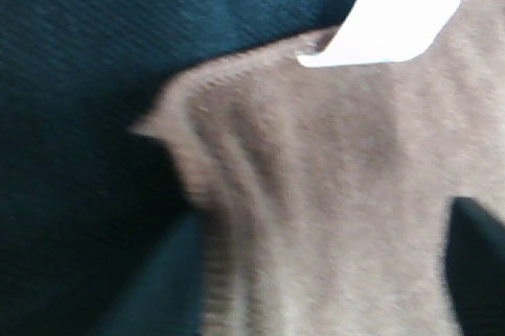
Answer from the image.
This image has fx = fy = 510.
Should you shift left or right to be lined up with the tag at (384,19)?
right
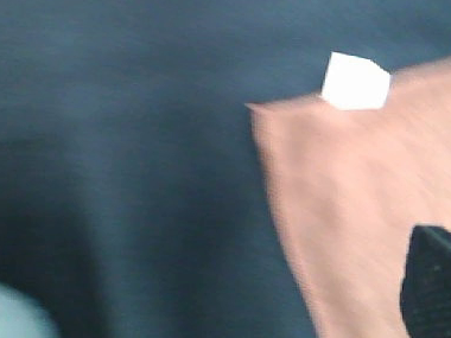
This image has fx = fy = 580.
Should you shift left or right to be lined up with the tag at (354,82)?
right
